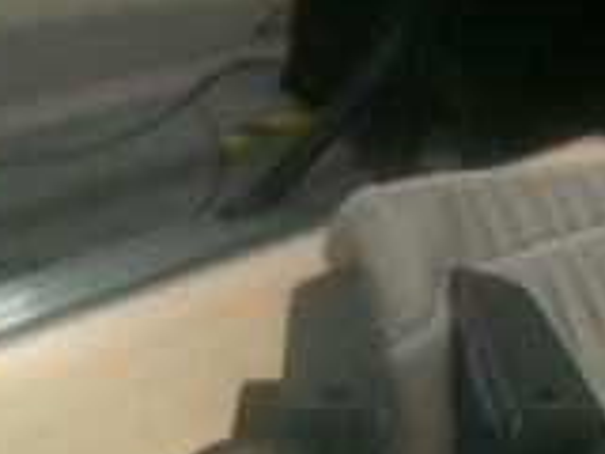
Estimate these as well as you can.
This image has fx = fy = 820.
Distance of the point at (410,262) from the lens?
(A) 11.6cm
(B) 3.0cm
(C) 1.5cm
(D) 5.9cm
A
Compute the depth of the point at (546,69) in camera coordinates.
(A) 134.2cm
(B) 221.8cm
A
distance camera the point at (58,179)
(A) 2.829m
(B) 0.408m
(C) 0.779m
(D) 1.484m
D
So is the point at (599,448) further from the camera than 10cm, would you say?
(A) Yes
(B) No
B
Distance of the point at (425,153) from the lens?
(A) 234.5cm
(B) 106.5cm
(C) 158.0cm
C
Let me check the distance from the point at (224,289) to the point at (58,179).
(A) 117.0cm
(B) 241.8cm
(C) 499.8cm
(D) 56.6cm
A
